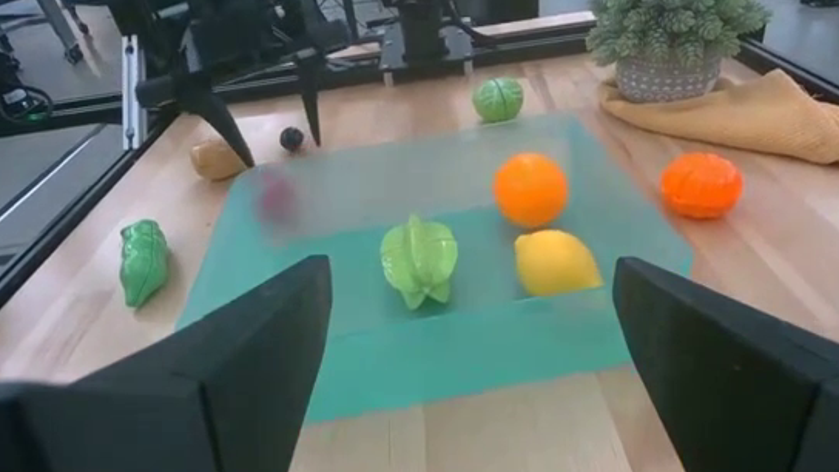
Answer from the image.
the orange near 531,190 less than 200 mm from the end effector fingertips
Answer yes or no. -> no
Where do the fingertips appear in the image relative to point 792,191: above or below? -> below
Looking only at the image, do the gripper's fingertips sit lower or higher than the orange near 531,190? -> lower
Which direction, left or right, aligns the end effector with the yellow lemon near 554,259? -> right
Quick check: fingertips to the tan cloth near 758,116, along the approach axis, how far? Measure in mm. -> 322 mm
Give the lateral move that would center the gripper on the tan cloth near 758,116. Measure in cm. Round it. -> 26 cm right
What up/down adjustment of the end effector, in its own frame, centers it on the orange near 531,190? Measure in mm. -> 61 mm down
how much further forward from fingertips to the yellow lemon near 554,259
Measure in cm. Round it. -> 17 cm
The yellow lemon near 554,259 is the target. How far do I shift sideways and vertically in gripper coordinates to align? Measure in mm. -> 61 mm right, then 80 mm down
